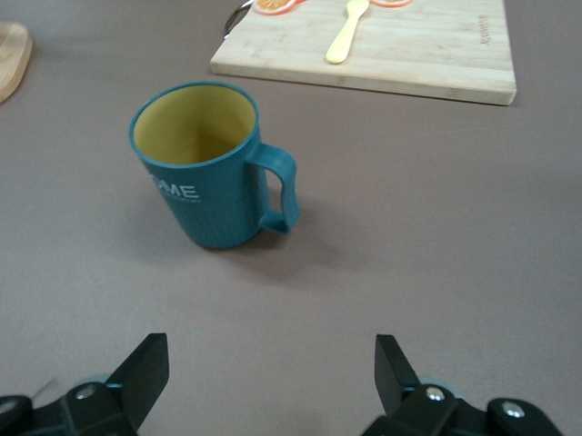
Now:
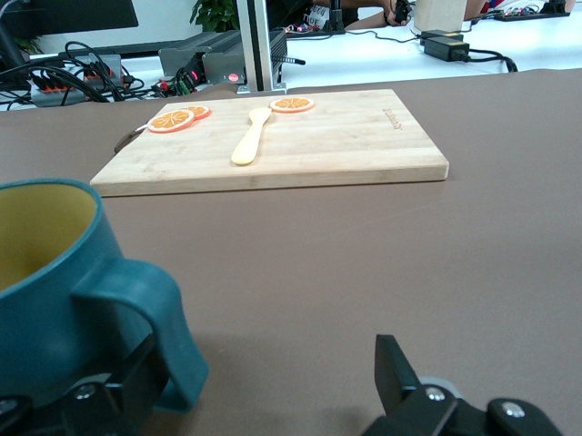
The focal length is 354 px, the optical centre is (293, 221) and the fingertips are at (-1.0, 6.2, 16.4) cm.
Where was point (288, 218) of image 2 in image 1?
[364, 119]
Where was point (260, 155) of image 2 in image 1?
[351, 55]
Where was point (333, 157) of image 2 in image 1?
[414, 68]
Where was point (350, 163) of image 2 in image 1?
[427, 77]
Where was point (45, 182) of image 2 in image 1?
[220, 85]
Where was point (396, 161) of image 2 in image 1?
[468, 81]
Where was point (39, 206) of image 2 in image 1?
[212, 99]
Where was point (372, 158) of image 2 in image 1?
[448, 74]
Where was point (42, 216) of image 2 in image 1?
[213, 105]
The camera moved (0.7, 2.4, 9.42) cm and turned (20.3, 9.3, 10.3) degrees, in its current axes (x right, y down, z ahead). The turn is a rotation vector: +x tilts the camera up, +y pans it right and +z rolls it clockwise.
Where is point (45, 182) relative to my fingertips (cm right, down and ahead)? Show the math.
Same point in image 1: (220, 85)
Lens distortion: small
Without the rotation = (220, 85) rotated by (-20.3, -9.3, -10.3) degrees = (152, 233)
Disparity in x = 152 - 45 = 107 px
Pixels from centre = 152 - 293 = -141 px
Depth = (focal length · move right - pixels from centre · move ahead) / disparity = (354 · 0.7 - (-141) · 9.42) / 107 = (247.8 - (-1328.22)) / 107 = 1576.02 / 107 = 14.7 cm
Right of the camera = (x - centre x) · depth / focal length = (45 - 293) · 14.7 / 354 = -10.3 cm
Down from the camera = (y - centre y) · depth / focal length = (182 - 221) · 14.7 / 354 = -1.6 cm
From the fingertips = (right, down, depth) - fingertips = (-10.3, -1.6, 14.7) - (-1.0, 6.2, 16.4) = (-9.3, -7.8, -1.7) cm
Between the fingers? no
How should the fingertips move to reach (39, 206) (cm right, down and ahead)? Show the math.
Same point in image 1: (212, 99)
Lens distortion: small
Without the rotation = (212, 99) rotated by (-20.3, -9.3, -10.3) degrees = (144, 247)
Disparity in x = 144 - 39 = 105 px
Pixels from centre = 144 - 293 = -149 px
Depth = (focal length · move right - pixels from centre · move ahead) / disparity = (354 · 0.7 - (-149) · 9.42) / 105 = (247.8 - (-1403.58)) / 105 = 1651.38 / 105 = 15.7 cm
Right of the camera = (x - centre x) · depth / focal length = (39 - 293) · 15.7 / 354 = -11.3 cm
Down from the camera = (y - centre y) · depth / focal length = (206 - 221) · 15.7 / 354 = -0.7 cm
From the fingertips = (right, down, depth) - fingertips = (-11.3, -0.7, 15.7) - (-1.0, 6.2, 16.4) = (-10.3, -6.9, -0.7) cm
Between the fingers? no
